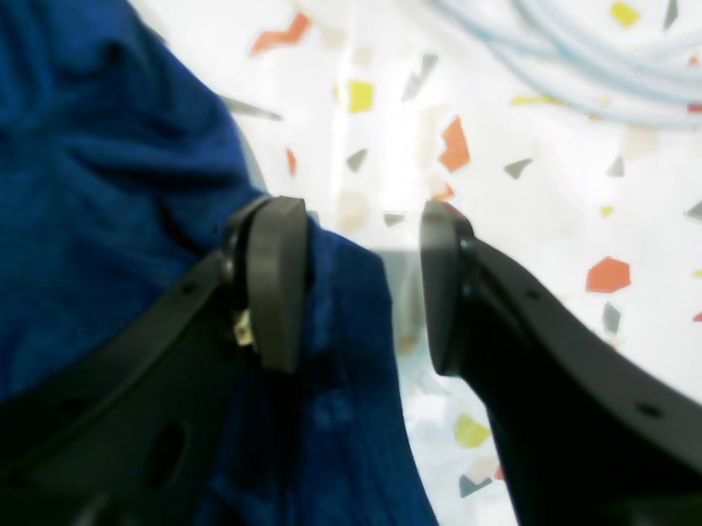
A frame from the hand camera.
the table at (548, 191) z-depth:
0.120 m
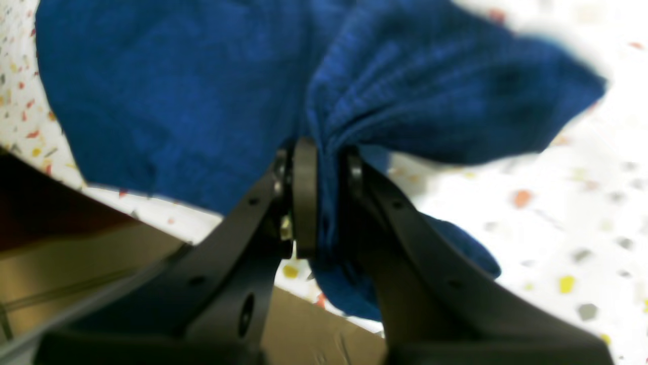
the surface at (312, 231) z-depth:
0.093 m
